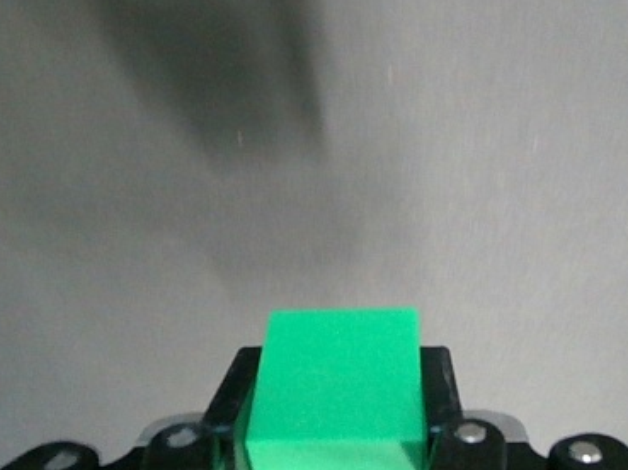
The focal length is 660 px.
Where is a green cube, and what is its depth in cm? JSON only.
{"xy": [337, 421], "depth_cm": 12.9}
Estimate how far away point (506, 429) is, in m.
0.119
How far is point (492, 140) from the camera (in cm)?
19.8
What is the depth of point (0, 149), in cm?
18.0
